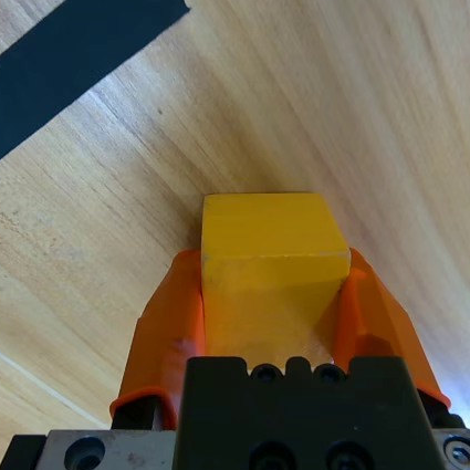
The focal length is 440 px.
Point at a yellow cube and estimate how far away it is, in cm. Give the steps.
Pixel: (274, 248)
Edge pixels: (202, 280), (343, 280)
Size in the image = 343 - 202 = 141 px
Actual size ≈ 3.7 cm
Distance = focal length * actual size / size in the image = 440 * 3.7 / 141 = 11.5 cm
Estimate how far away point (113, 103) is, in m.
0.124
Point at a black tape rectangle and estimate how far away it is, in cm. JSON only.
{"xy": [127, 2], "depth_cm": 11.2}
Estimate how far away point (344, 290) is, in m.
0.117
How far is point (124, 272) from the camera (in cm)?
15.2
